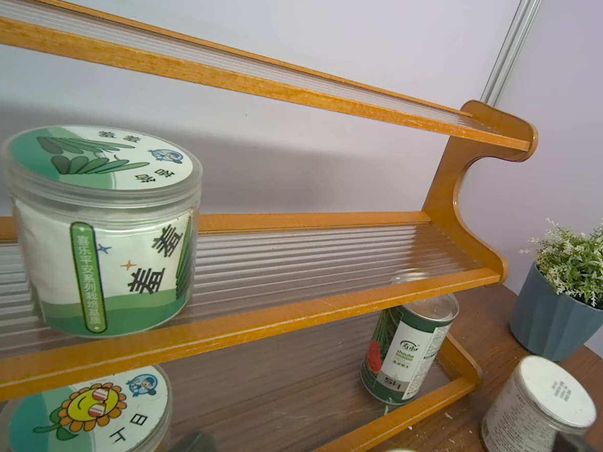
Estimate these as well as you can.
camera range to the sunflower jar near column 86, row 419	23.3 cm
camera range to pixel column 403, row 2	51.9 cm
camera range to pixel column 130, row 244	19.4 cm
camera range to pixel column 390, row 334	33.5 cm
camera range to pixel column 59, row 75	39.3 cm
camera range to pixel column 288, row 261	31.1 cm
